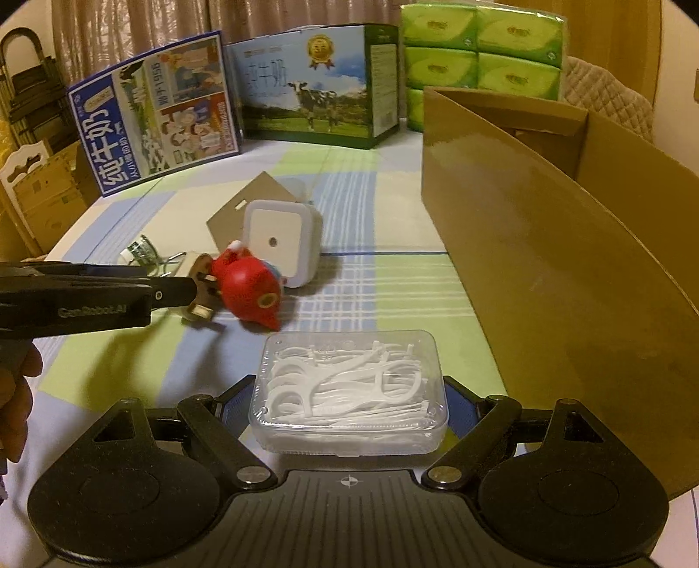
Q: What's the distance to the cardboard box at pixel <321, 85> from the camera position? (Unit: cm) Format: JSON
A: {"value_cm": 40.8}
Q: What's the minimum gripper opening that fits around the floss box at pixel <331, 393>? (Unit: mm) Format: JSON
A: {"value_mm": 73}
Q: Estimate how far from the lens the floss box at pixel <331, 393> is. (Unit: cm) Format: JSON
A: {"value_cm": 11.9}
